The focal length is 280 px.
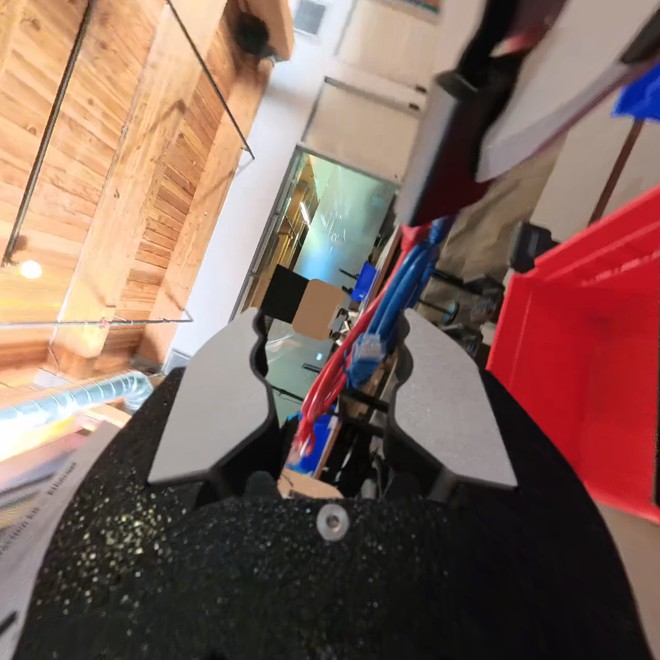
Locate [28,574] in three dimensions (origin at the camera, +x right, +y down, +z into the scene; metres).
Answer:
(-0.396, 0.321, 0.363)

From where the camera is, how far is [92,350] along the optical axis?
2664mm

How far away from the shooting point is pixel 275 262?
419.4 centimetres

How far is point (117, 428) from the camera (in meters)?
0.467

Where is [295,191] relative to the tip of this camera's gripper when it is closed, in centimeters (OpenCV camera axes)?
(-50.1, -198.2, 383.2)

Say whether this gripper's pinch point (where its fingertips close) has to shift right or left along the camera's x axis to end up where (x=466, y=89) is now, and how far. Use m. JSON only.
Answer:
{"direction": "right", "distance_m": 0.046}

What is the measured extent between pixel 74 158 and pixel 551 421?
334.2 centimetres

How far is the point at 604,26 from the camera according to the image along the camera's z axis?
0.231ft

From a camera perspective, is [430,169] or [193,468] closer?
[193,468]

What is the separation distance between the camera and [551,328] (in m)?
0.315

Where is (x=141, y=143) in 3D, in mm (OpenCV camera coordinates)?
(-1723, -1710, 2535)

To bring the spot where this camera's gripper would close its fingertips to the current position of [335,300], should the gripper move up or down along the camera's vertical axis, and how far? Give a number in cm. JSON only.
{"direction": "up", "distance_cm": 16.8}

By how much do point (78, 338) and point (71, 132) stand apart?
1.731 m

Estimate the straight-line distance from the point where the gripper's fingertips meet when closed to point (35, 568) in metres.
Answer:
0.559

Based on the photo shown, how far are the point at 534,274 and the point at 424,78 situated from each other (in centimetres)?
488.1

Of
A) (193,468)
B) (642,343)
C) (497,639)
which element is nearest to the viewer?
(497,639)

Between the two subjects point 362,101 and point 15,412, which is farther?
point 362,101

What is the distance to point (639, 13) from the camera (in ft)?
0.213

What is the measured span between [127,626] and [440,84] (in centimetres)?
15.7

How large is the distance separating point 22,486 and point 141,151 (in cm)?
306.8

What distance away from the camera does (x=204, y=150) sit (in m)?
3.608

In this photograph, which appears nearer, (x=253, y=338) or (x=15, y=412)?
(x=253, y=338)

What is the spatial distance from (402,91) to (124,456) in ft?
16.219

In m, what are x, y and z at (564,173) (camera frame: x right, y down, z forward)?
(0.420, -0.280, 0.496)

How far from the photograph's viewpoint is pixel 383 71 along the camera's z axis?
372.6 centimetres

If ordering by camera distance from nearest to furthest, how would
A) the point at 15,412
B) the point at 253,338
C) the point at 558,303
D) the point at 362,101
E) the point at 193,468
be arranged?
the point at 193,468, the point at 253,338, the point at 558,303, the point at 15,412, the point at 362,101

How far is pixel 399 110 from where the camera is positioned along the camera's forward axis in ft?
12.375
